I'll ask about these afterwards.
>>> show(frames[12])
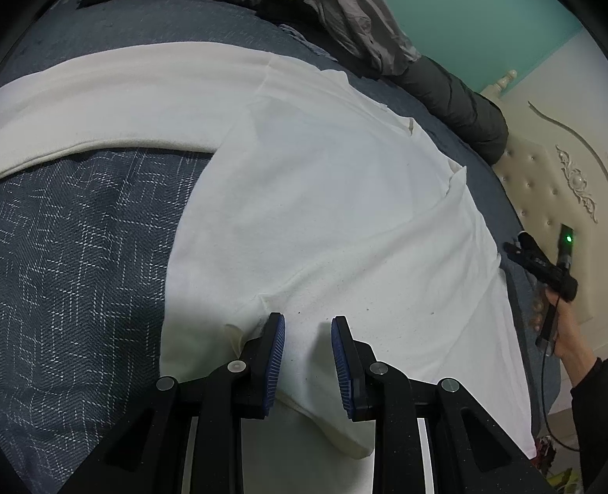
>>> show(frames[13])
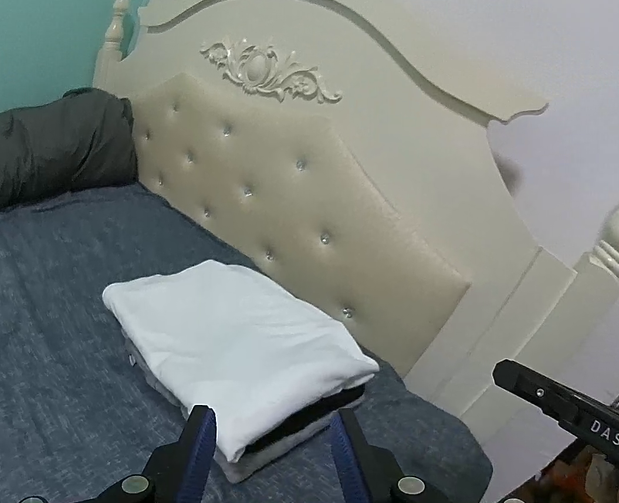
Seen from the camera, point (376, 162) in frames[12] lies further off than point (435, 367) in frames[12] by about 73 mm.
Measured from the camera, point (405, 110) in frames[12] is 504 mm away.
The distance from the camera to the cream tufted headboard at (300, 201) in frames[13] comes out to 657 mm.
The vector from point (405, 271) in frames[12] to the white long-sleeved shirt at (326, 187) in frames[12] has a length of 89 mm.
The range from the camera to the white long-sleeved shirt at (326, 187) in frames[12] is 166 mm.
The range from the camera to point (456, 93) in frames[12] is 663 mm.
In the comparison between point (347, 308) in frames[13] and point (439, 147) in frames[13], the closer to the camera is point (439, 147) in frames[13].
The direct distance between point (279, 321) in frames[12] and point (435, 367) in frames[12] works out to 142 mm.
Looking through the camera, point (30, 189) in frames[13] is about 681 mm away.
